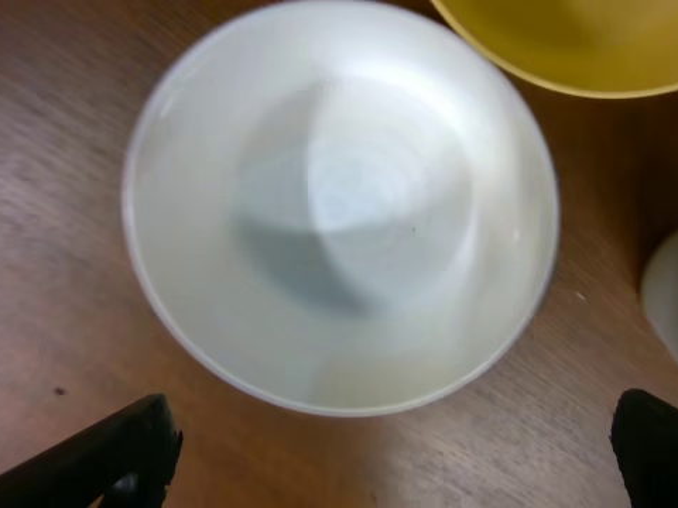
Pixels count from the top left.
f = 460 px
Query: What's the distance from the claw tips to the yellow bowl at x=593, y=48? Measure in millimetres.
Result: About 131 millimetres.
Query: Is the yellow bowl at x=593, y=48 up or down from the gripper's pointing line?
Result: Up.
